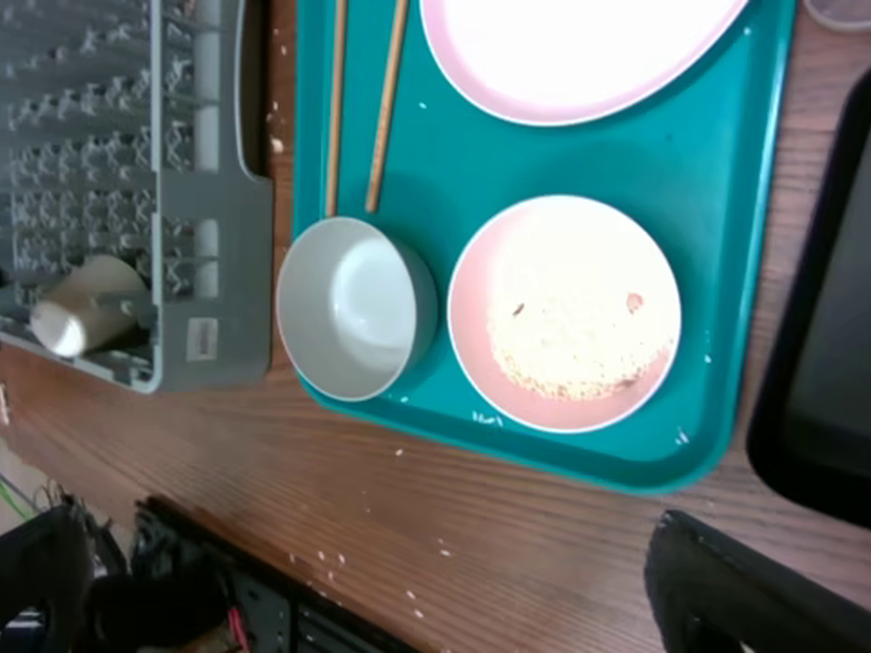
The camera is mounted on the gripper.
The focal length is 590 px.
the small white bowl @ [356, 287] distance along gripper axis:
32.8cm
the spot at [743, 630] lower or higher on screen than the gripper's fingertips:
lower
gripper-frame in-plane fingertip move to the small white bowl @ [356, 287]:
0.9cm to the left, 8.2cm down
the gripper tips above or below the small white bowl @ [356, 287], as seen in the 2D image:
below
